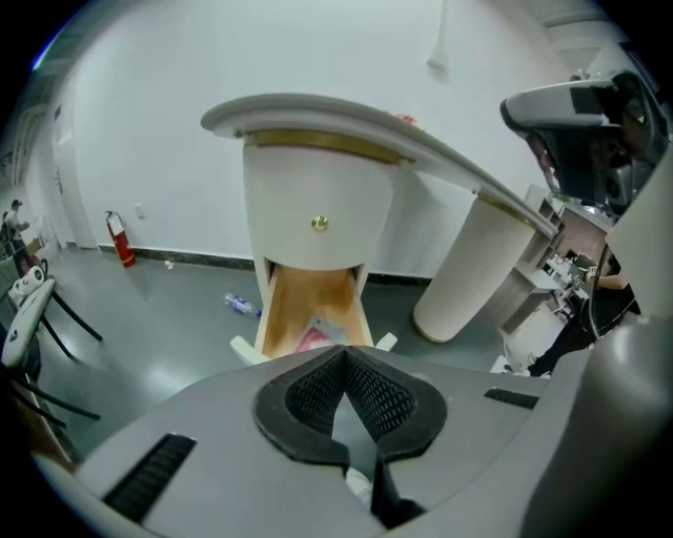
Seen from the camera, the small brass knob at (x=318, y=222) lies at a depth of 0.250 m.
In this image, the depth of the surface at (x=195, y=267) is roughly 0.954 m.
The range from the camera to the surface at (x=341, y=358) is 0.098 m.
